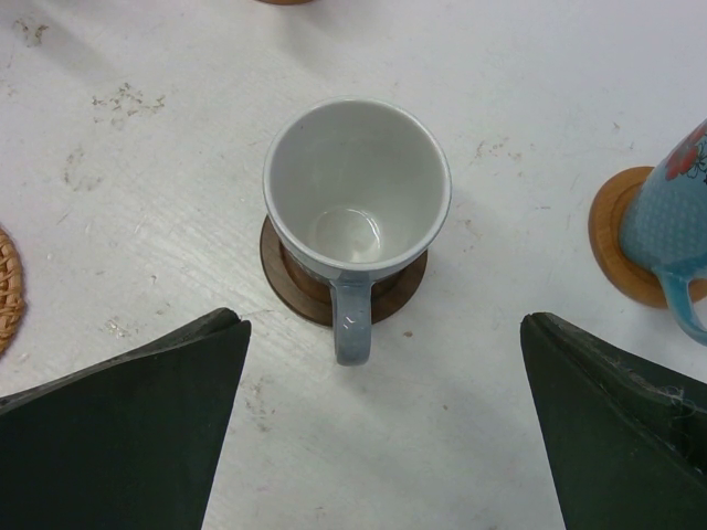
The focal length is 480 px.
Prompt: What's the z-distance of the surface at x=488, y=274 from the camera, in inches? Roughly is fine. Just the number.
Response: 11

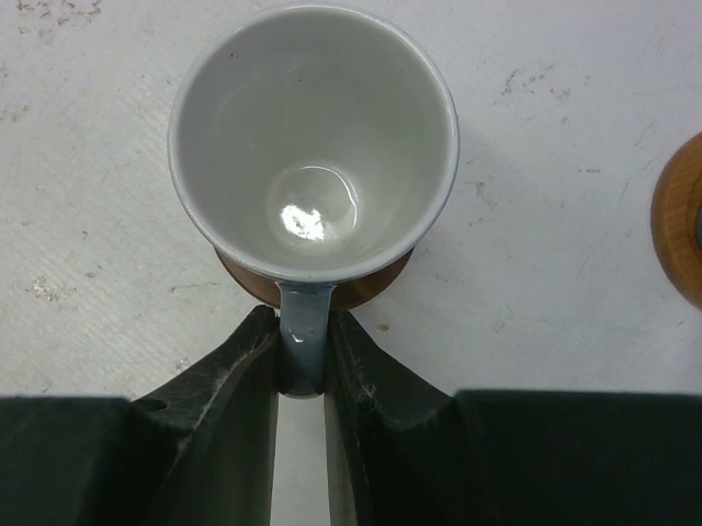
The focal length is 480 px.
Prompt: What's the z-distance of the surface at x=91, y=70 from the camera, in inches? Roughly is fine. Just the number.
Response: 8

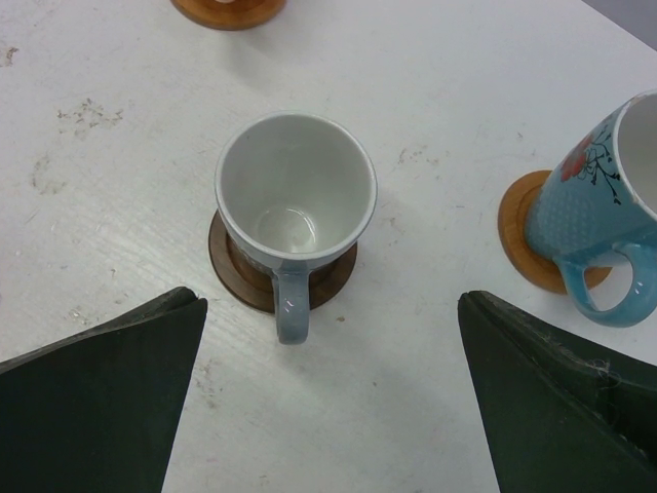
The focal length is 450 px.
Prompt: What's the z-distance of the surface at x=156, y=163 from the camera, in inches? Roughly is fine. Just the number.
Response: 11

